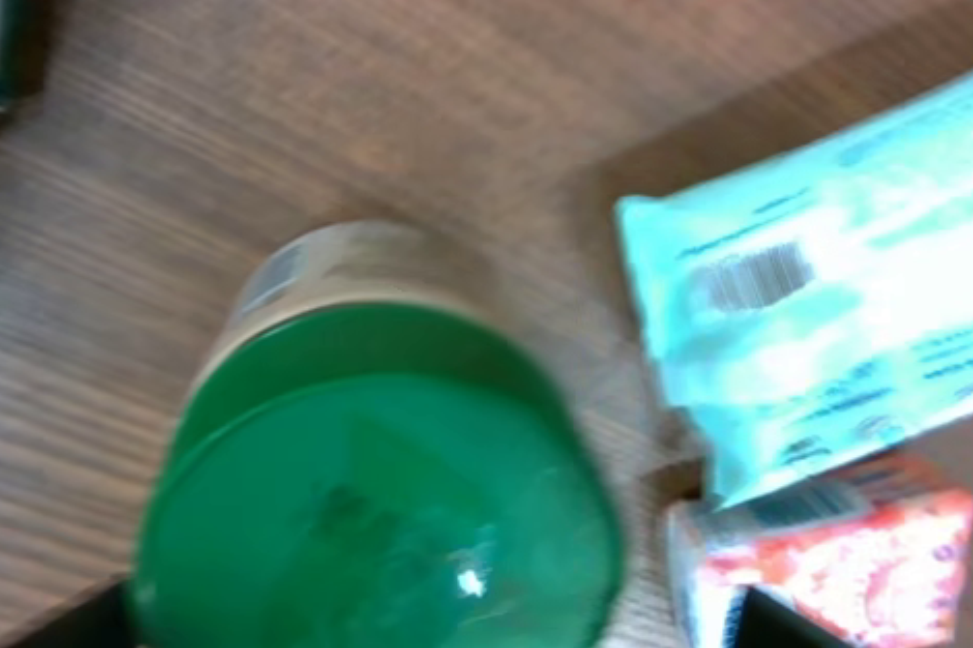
Relative to the gripper, how far over to the left or right is the green lid at (384, 560)? (Unit: millimeters) Roughly is fine.
6 to the left

Relative to the gripper, how far over to the left or right is the small orange-red box at (851, 539)? (Unit: millimeters) Roughly is fine.
108 to the right

Depth to the green lid at (384, 560), please. (Unit: millimeters) Roughly is fine. Leave out the unit.
77

After going 30 mm forward, am I still short of the small orange-red box at (851, 539)? (Y/N)
Y

